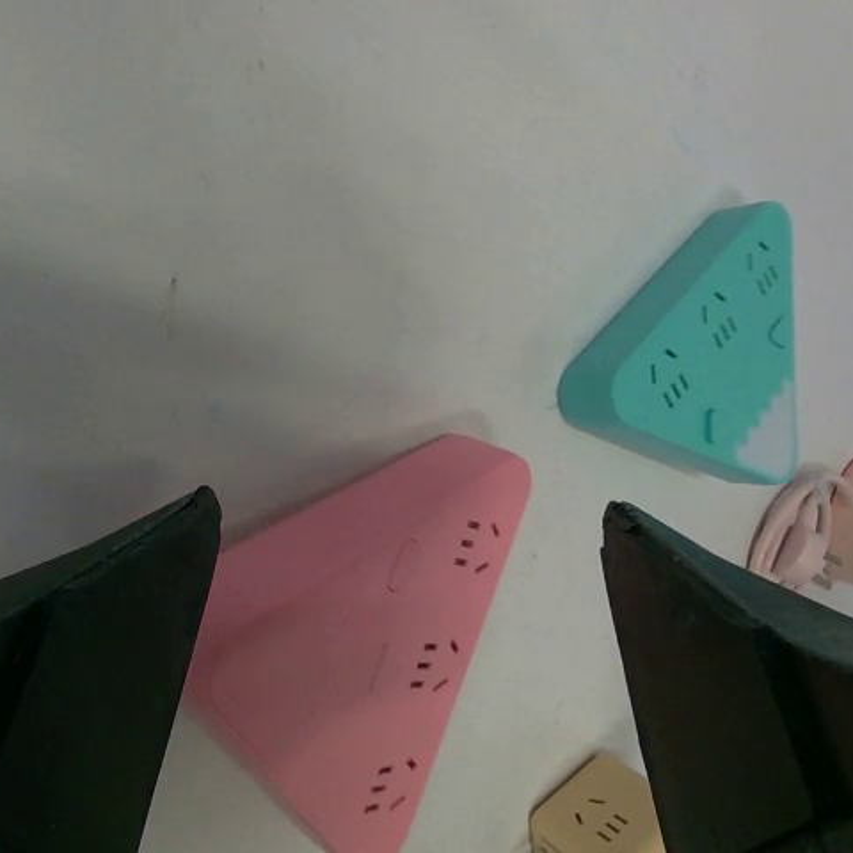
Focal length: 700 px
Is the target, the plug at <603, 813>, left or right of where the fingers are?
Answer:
right
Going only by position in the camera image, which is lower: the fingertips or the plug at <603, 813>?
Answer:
the plug at <603, 813>
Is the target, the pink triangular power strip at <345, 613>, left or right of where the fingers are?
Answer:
left
